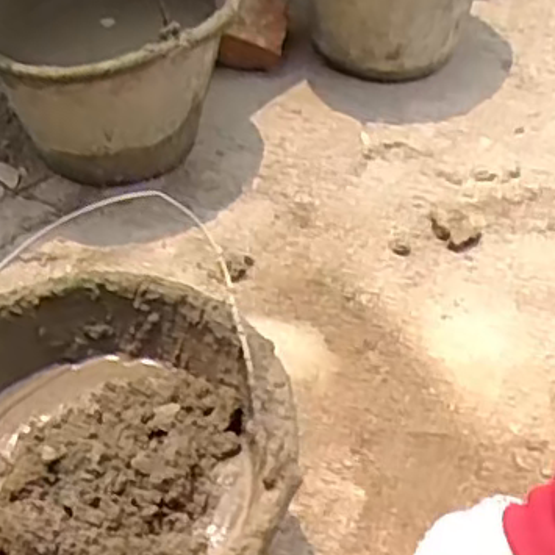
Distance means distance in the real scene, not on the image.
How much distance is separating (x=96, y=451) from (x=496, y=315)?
0.40m

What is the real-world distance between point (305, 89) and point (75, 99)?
32.4cm

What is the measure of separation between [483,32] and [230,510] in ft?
2.64

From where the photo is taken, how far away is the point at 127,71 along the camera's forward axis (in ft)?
2.44

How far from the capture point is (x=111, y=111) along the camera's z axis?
2.599ft

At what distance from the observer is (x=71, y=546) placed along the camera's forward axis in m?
0.48

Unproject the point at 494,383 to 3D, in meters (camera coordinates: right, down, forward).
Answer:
(0.174, 0.086, 0.730)

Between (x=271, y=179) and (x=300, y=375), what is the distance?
0.815 ft

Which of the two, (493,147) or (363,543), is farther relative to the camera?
(493,147)

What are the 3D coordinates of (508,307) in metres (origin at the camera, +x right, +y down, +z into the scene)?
(0.201, 0.026, 0.792)

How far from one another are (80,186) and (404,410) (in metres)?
0.39

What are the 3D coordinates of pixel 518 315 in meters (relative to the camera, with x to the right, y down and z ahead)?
(0.207, 0.033, 0.786)

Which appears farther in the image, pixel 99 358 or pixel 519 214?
pixel 519 214

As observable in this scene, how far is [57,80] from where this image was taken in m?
0.74

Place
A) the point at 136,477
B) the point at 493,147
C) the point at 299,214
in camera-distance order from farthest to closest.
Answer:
the point at 493,147, the point at 299,214, the point at 136,477

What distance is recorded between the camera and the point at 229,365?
22.23 inches

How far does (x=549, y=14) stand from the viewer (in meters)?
1.20

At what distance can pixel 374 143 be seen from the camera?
937 mm

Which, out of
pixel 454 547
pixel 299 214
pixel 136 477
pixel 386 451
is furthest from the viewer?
pixel 299 214

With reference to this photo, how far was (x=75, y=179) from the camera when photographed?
0.87 m

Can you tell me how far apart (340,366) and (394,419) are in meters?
0.07

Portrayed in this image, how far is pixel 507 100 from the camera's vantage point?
40.76 inches

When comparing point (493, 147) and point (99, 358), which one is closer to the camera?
point (99, 358)
